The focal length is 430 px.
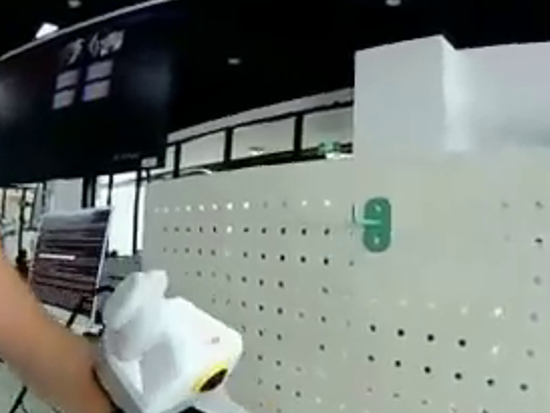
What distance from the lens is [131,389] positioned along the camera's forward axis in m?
0.213

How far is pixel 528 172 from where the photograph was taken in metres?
0.260

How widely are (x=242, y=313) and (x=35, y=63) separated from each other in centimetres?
83.1

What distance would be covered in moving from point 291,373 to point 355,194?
18.1 cm

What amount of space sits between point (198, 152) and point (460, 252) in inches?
213.08

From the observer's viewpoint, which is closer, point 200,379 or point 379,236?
point 200,379

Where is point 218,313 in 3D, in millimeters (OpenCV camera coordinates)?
(-64, 118, 463)

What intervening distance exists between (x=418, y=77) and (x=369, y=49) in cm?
50.9

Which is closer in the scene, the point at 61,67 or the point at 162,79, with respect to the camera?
the point at 162,79

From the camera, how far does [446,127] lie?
260.3 centimetres

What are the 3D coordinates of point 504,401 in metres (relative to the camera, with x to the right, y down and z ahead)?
(0.165, 0.136, 0.250)

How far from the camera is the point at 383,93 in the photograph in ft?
9.683

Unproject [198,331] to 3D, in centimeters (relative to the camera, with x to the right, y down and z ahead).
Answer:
(-4.4, 6.9, 22.9)

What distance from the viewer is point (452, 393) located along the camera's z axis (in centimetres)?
27.9

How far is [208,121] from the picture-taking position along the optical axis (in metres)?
5.221

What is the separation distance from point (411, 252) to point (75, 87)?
0.770 meters

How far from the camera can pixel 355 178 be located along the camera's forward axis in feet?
1.175

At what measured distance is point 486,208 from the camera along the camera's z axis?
0.280 metres

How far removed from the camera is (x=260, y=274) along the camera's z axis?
42.2 centimetres

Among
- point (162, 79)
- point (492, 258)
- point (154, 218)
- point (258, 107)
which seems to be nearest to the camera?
point (492, 258)

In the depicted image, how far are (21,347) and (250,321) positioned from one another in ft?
0.807

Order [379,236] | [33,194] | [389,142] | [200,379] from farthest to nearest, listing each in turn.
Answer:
1. [33,194]
2. [389,142]
3. [379,236]
4. [200,379]

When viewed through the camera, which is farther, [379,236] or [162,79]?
[162,79]
